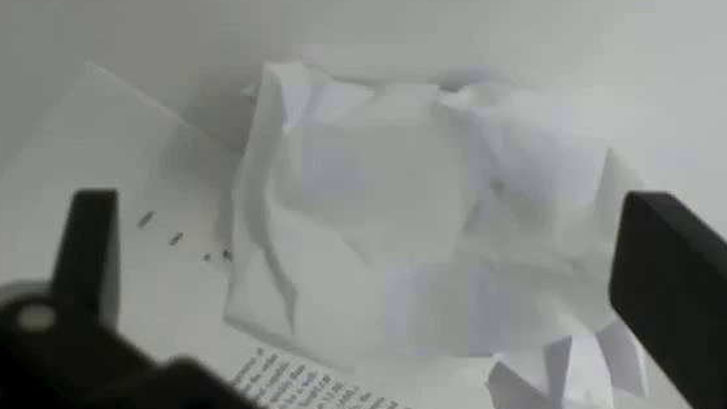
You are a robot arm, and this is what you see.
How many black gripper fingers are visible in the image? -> There are two black gripper fingers visible.
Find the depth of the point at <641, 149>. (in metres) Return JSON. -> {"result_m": 0.226}
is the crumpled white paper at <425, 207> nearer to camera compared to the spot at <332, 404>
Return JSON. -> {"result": true}
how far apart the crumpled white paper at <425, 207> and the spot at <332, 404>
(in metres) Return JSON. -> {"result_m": 0.090}
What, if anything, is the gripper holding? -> Nothing.
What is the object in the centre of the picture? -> It is a crumpled piece of white paper.
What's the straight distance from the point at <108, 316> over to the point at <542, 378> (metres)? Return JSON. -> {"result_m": 0.125}
